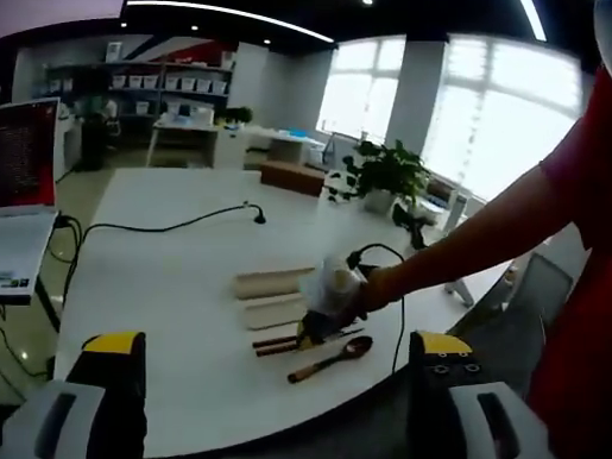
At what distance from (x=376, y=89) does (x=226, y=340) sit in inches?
156.69

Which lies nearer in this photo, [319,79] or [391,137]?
[391,137]

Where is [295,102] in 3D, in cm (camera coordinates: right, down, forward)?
(-21.0, -288.3, 522.8)

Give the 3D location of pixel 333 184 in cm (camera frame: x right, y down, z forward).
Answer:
(13.0, -21.0, 117.3)

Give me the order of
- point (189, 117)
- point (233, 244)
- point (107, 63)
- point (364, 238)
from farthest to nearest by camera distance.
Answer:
point (107, 63) > point (189, 117) > point (364, 238) > point (233, 244)

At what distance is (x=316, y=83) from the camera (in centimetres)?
453.7

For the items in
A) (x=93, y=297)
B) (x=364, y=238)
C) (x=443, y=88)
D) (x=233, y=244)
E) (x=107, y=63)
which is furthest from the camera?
(x=107, y=63)

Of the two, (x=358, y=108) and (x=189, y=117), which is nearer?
(x=189, y=117)

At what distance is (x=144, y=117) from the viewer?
4142 mm

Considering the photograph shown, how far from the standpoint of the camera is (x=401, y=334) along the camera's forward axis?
0.479 m

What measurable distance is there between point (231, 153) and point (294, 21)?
3153 millimetres

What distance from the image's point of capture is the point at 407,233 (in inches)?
41.41

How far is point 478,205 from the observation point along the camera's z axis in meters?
2.100

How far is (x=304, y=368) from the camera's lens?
1.209 ft

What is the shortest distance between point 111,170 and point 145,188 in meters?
3.082

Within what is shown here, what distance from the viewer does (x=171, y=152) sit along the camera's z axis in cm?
397.5

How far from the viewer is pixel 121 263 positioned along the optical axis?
0.445 metres

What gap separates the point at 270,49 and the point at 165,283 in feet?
20.371

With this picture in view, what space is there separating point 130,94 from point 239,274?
5.701 m

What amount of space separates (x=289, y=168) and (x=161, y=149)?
4.117 m

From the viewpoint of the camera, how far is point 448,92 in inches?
90.32

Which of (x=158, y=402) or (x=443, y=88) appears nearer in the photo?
(x=158, y=402)

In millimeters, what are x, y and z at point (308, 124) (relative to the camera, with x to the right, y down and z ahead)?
(70, -2143, 4829)
